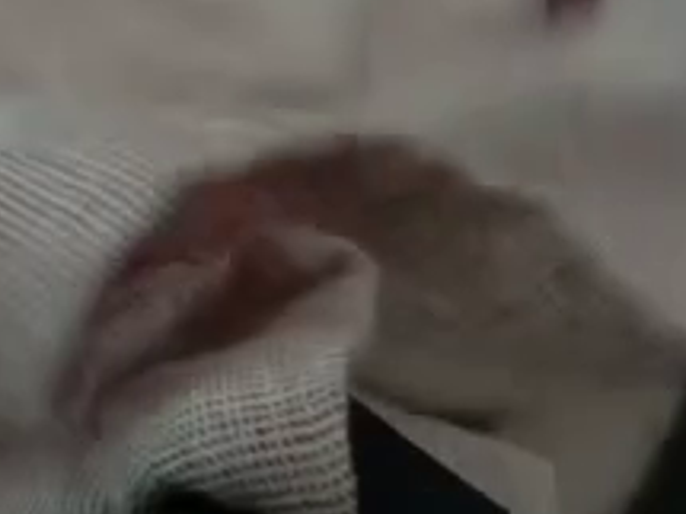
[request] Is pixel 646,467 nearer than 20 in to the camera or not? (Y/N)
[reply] Y
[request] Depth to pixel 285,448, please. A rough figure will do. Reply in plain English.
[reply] I'd say 3 in.
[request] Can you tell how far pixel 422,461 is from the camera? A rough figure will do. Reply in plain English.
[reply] That's 3 in.
